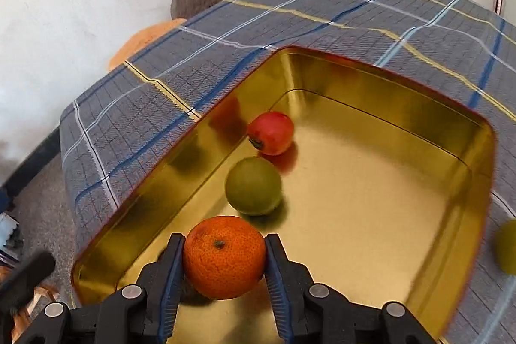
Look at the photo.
When the mandarin is the comparison point, does the red fruit at <270, 132> sit closer to the camera or farther from it? farther
Compared with the mandarin, which side is the gold tin at <388, 208> on in the image, left or right? right
Is the red fruit at <270, 132> less than 0.053 m wide from edge to edge? True or false? true
Image question: is the red fruit at <270, 132> up or down from the green fruit at <253, 185>? up
To place the red fruit at <270, 132> at the gold tin at <388, 208>, which direction across the image would it travel, left or right? right
Given that the gold tin at <388, 208> won't move, must the green fruit at <253, 185> go left or right to reach it? right
Toward the mandarin in the image: is the green fruit at <253, 185> moved up or down? down
